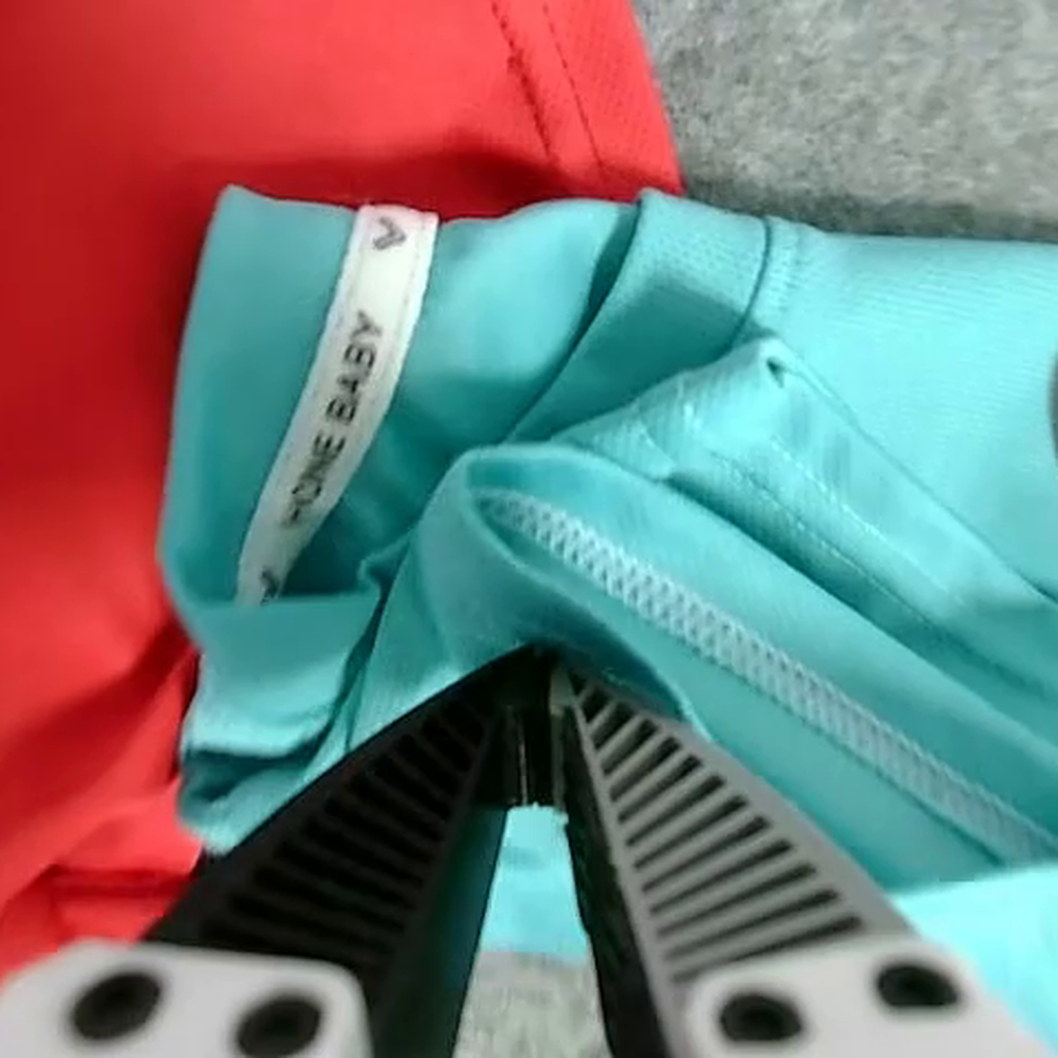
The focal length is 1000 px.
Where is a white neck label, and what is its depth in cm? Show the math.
Position in the image: (333, 397)
Edge pixels: (274, 597), (407, 209)
Apparent span = sqrt((407 - 274)**2 + (597 - 209)**2) = 410 px
Actual span ~ 5.6 cm
Distance = focal length * actual span / apparent span = 1000 * 5.6 / 410 = 13.7 cm
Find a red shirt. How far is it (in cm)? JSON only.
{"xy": [36, 331], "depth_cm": 13.4}
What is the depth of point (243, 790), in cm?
14.3
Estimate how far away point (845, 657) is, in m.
0.14
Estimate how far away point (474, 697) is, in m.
0.12
